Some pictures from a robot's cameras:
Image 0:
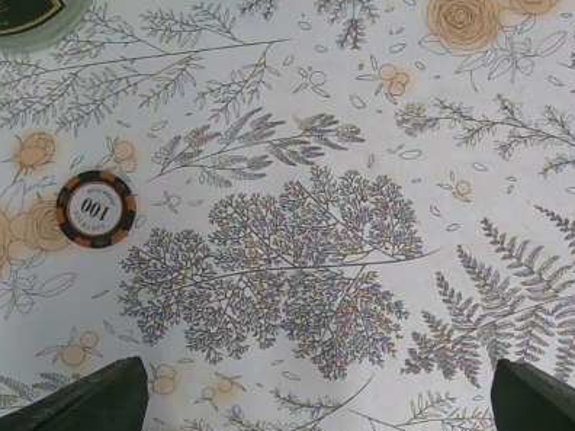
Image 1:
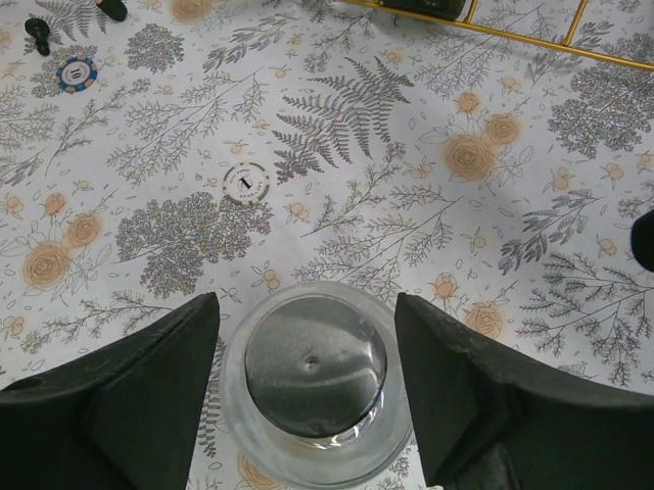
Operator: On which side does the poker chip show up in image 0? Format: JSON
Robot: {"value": "left"}
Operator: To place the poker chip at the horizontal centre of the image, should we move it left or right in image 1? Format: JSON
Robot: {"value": "right"}
